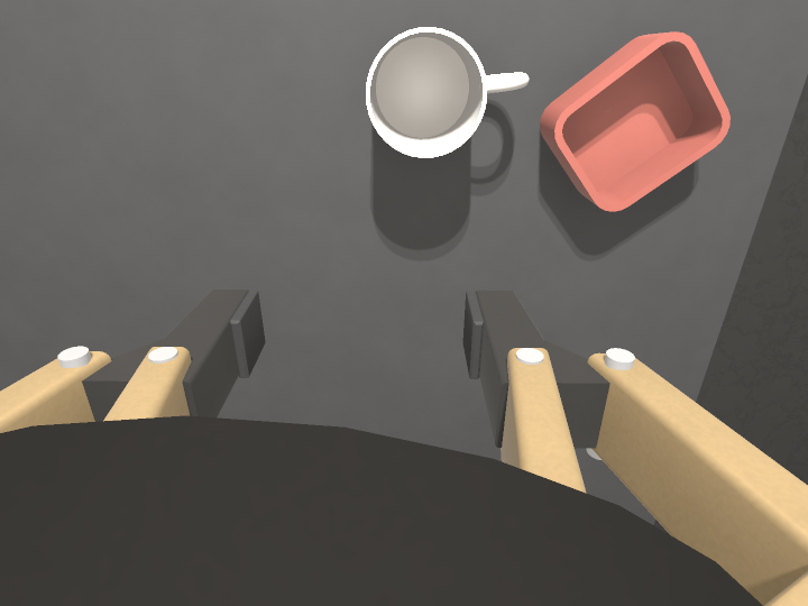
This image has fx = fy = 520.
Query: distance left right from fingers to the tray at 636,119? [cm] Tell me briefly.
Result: Roughly 20.9 cm to the right for the tray at 636,119.
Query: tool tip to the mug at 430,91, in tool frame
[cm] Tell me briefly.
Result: 3.0 cm to the right, 2.1 cm up and 36.6 cm forward, gripper frame.
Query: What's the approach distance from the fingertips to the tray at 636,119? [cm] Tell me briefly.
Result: The tray at 636,119 is 36.7 cm ahead.
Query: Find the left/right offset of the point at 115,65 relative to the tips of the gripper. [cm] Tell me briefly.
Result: 23.4 cm to the left.
